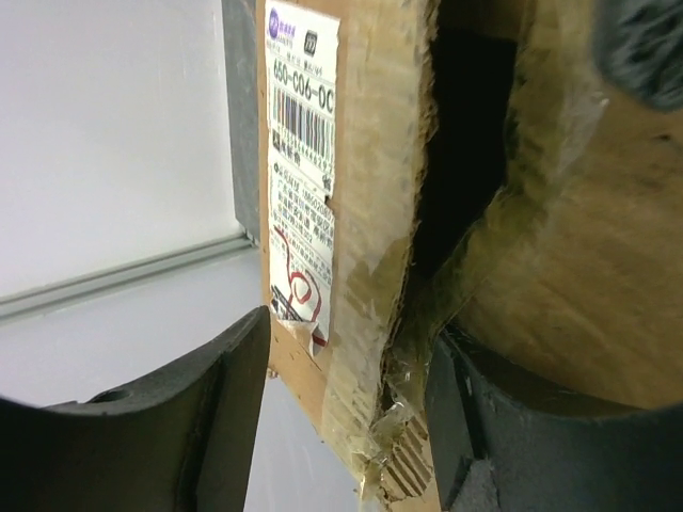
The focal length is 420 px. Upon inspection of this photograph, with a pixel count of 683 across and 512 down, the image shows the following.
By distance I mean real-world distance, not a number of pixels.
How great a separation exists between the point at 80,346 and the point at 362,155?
2.020ft

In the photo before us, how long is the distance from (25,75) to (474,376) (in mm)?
624

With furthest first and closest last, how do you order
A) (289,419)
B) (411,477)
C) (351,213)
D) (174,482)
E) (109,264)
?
(109,264) → (289,419) → (411,477) → (351,213) → (174,482)

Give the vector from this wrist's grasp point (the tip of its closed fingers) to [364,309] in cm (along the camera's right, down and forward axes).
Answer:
(0.7, -0.3, -2.1)

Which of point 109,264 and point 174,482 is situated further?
point 109,264

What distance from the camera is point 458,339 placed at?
0.339 feet

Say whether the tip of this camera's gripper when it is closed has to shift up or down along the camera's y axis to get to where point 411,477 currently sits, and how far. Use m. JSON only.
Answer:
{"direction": "down", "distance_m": 0.064}

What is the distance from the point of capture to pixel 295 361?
0.192 m

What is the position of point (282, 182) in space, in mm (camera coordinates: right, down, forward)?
(-23, -27, 149)

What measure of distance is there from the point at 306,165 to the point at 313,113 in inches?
0.66

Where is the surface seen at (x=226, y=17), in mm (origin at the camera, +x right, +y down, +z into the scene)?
(-161, -320, 551)

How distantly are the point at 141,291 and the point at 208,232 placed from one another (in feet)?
0.499

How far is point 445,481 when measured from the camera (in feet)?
0.308

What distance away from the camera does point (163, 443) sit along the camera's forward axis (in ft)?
0.190

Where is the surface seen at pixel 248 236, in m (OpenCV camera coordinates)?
(-0.183, -0.040, 0.768)

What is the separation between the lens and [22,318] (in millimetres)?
596

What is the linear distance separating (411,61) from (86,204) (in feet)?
2.127

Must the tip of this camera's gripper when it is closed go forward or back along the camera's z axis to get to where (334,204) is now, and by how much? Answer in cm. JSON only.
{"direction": "back", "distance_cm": 2.5}

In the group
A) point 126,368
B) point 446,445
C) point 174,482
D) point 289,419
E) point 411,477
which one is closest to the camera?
point 174,482

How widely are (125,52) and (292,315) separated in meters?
0.535

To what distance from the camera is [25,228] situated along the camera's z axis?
570 millimetres

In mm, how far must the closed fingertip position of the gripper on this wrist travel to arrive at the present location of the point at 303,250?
26

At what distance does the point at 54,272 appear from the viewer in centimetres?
62.3

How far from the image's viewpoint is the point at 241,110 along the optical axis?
594 mm

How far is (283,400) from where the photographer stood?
0.534m

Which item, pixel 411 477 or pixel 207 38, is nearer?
pixel 411 477

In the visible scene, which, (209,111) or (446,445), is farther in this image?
(209,111)
